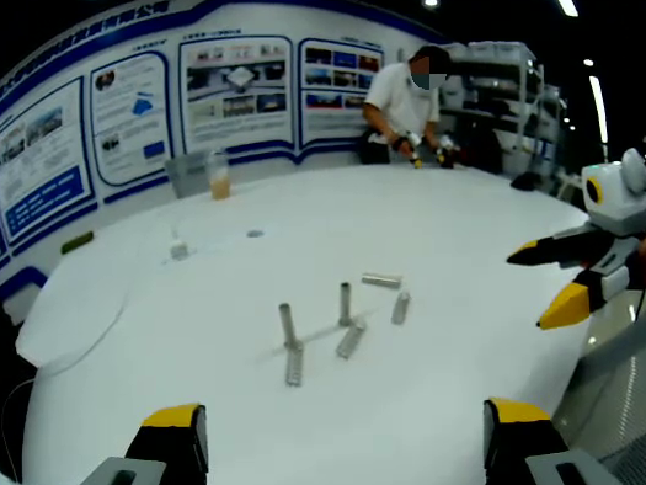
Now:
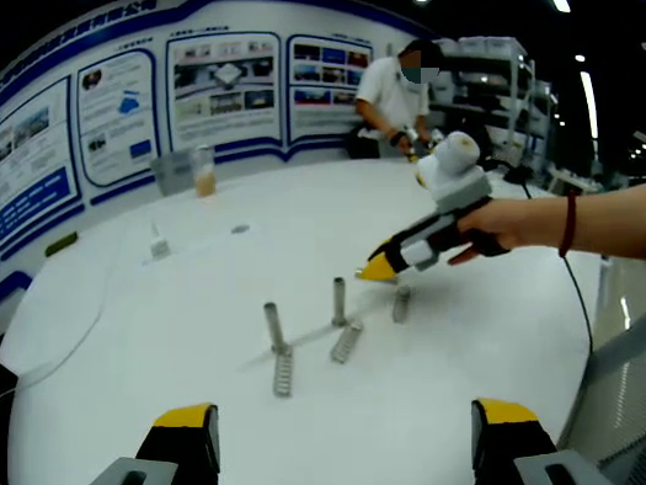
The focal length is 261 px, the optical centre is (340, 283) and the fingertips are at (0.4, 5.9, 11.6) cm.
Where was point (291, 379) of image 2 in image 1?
[301, 373]
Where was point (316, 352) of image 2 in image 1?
[324, 349]
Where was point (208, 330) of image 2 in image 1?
[226, 327]
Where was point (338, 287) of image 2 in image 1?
[345, 291]
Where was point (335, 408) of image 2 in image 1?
[339, 398]
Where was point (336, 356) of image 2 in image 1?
[341, 352]
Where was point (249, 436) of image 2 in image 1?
[261, 423]
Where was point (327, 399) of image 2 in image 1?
[333, 390]
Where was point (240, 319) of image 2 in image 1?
[255, 318]
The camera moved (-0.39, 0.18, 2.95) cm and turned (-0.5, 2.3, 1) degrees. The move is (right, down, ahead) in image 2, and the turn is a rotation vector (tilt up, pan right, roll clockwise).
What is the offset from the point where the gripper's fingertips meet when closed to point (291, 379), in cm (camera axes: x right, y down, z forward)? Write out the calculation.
Match in image 1: (301, 373)
Lens distortion: small
Without the rotation = (301, 373) rotated by (0.5, -2.3, -1) degrees = (292, 372)
Shift in y = 372 − 379 = -7 px, too small to triangulate
Depth by eye ≈ 22.8 cm
Right of the camera ≈ -4.5 cm
Down from the camera ≈ 8.9 cm
From the fingertips = (right, down, depth) − fingertips = (-4.5, 8.9, 22.8) − (0.4, 5.9, 11.6) = (-4.9, 3.0, 11.2) cm
Between the fingers? no
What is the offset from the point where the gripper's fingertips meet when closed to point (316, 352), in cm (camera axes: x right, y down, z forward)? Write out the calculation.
Match in image 1: (324, 349)
Lens distortion: small
Without the rotation = (324, 349) rotated by (0.5, -2.3, -1) degrees = (315, 347)
Shift in y = 347 − 352 = -5 px, too small to triangulate
Depth by eye ≈ 25.5 cm
Right of the camera ≈ -2.3 cm
Down from the camera ≈ 7.0 cm
From the fingertips = (right, down, depth) − fingertips = (-2.3, 7.0, 25.5) − (0.4, 5.9, 11.6) = (-2.7, 1.1, 13.9) cm
Between the fingers? no
